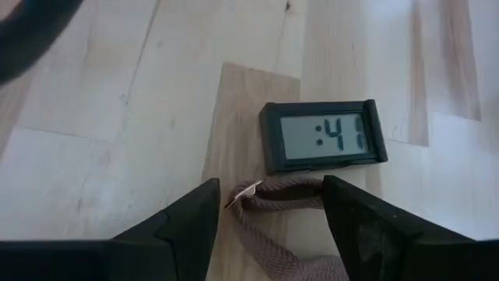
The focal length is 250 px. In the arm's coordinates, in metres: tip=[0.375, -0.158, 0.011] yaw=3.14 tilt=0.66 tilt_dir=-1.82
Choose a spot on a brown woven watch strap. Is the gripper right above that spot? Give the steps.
Brown woven watch strap: at (288, 196)
Spot straight below the gripper: (268, 189)
Offset right in the image ≈ 0.011 m
Offset up in the image ≈ -0.003 m
Image right, in the arm's axes = (cos(yaw), sin(yaw)) = (cos(3.14), sin(3.14)) = (-1.000, 0.002)
Image up, in the arm's axes = (-sin(yaw), cos(yaw)) = (-0.002, -1.000)
Move = offset right * image right + offset up * image up = 0.011 * (-1.000, 0.002) + (-0.003) * (-0.002, -1.000) = (-0.011, 0.003) m
New position = tip + move = (0.375, -0.158) + (-0.011, 0.003) = (0.364, -0.155) m
Length of the move = sqrt((-0.011)^2 + 0.003^2) = 0.011 m
Lined up (within 0.02 m)? 0.011 < 0.02, so yes
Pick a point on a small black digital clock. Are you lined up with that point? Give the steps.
Small black digital clock: at (323, 136)
Spot straight below the gripper: (268, 189)
Offset right in the image ≈ 0.029 m
Offset up in the image ≈ 0.027 m
Image right, in the arm's axes = (cos(yaw), sin(yaw)) = (cos(3.14), sin(3.14)) = (-1.000, 0.002)
Image up, in the arm's axes = (-sin(yaw), cos(yaw)) = (-0.002, -1.000)
Move = offset right * image right + offset up * image up = 0.029 * (-1.000, 0.002) + 0.027 * (-0.002, -1.000) = (-0.029, -0.027) m
New position = tip + move = (0.375, -0.158) + (-0.029, -0.027) = (0.346, -0.185) m
Length of the move = sqrt((-0.029)^2 + (-0.027)^2) = 0.040 m
Lined up (within 0.02 m)? 0.040 >= 0.02, so no
